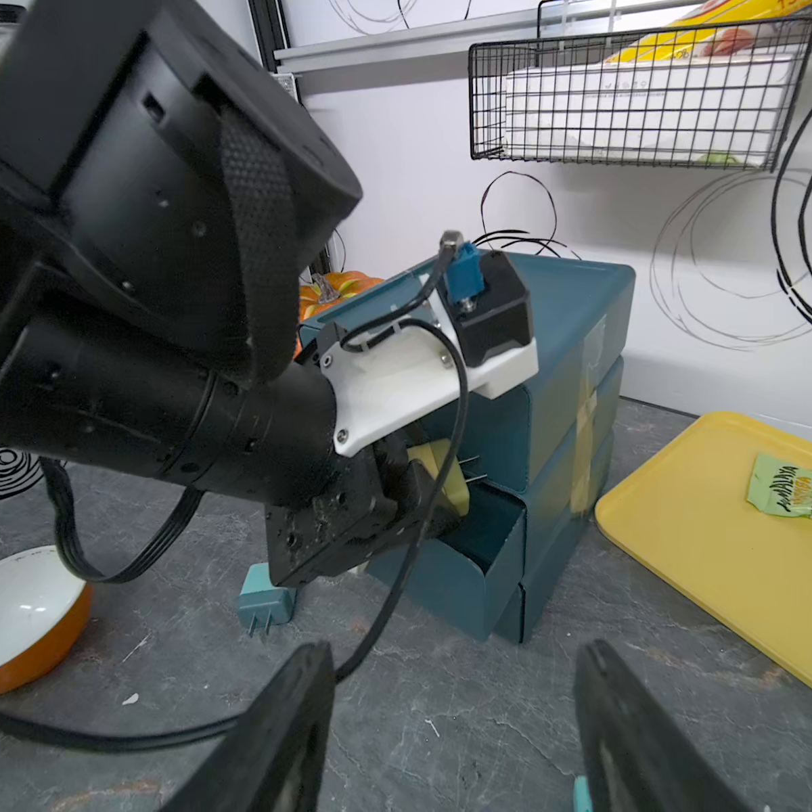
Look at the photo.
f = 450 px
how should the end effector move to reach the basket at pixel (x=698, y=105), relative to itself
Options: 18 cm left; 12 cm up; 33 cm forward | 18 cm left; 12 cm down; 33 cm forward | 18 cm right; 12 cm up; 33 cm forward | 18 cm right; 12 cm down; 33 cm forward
18 cm right; 12 cm up; 33 cm forward
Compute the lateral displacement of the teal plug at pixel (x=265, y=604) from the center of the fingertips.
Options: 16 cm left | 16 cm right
16 cm left
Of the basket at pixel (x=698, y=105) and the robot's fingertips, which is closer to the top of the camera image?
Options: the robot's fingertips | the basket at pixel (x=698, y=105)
the basket at pixel (x=698, y=105)
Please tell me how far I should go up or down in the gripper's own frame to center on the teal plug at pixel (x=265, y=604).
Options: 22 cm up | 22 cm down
22 cm down
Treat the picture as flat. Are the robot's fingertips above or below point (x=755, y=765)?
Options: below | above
above
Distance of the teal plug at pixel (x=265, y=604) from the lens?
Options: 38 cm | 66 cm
38 cm
